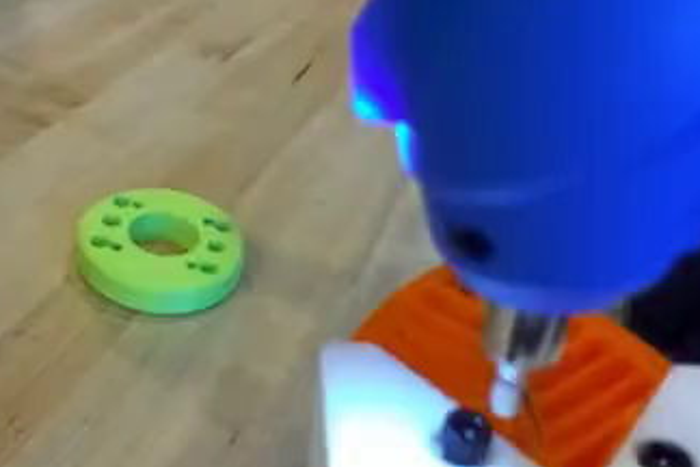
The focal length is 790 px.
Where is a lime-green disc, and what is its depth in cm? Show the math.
Position in the image: (158, 241)
Edges: (76, 251), (243, 251)
Size in pixels = 243 − 76 = 167 px
Real size ≈ 8.6 cm
Depth = focal length × real size ÷ size in pixels = 790 × 8.6 ÷ 167 = 40.7 cm
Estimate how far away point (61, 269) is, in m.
0.410
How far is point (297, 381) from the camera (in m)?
0.382
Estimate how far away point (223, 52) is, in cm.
65.8
